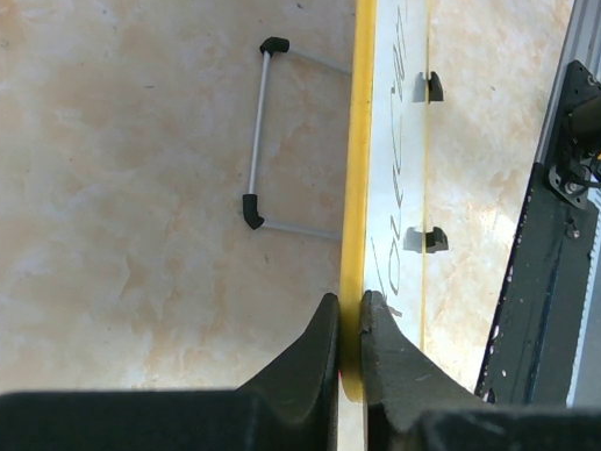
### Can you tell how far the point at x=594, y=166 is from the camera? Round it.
57 cm

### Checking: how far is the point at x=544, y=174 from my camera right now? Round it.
54 cm

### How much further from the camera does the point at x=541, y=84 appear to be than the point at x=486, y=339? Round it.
12 cm

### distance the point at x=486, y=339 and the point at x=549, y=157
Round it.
24 cm

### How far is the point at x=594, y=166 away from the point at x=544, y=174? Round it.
9 cm

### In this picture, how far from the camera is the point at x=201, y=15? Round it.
39 cm

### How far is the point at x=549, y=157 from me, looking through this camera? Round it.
55 cm

